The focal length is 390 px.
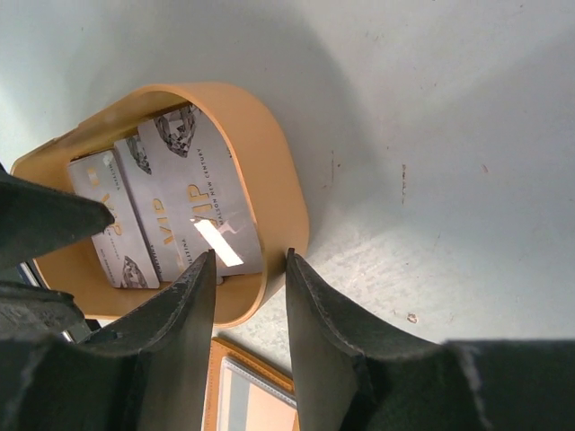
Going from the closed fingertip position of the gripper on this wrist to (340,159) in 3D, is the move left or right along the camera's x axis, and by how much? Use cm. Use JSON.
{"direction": "right", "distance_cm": 3.6}

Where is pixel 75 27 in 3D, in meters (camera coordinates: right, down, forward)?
(-0.127, -0.112, 0.219)

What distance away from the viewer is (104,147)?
21.3 centimetres

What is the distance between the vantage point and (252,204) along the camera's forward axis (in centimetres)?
13.9

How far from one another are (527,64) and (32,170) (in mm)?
240

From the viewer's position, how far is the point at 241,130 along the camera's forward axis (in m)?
0.14

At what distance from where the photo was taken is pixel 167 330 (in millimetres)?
74

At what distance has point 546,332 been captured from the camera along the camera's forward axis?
14.6 centimetres

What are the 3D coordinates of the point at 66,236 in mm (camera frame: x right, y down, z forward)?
(-112, 11, 187)

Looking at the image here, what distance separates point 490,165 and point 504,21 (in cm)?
4.5

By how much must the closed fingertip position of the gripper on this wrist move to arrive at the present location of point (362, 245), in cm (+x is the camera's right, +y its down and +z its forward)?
(4.7, -0.4, 2.3)

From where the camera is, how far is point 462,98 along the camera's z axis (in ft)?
0.44

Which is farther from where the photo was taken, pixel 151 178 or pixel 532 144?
pixel 151 178

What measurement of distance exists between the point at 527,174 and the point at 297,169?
0.281 feet

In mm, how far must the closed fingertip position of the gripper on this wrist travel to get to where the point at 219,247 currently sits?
48

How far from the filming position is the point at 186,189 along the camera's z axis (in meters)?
0.19

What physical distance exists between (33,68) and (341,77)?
226mm

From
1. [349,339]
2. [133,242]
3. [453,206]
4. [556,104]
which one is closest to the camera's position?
[349,339]

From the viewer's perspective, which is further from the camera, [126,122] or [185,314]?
[126,122]

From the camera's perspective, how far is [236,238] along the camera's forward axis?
18.7cm

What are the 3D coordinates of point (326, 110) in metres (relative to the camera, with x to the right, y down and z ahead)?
(0.016, -0.043, 0.160)

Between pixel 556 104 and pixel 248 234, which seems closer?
pixel 556 104

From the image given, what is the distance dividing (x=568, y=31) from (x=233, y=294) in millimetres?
154

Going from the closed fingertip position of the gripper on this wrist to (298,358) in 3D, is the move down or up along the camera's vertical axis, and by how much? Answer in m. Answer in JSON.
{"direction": "down", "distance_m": 0.021}

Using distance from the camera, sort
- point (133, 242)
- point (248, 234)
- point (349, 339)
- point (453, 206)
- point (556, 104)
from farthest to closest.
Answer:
point (133, 242) > point (248, 234) > point (453, 206) > point (556, 104) > point (349, 339)

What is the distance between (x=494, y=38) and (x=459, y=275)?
8.4 centimetres

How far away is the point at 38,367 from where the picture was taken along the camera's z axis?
3.0 cm
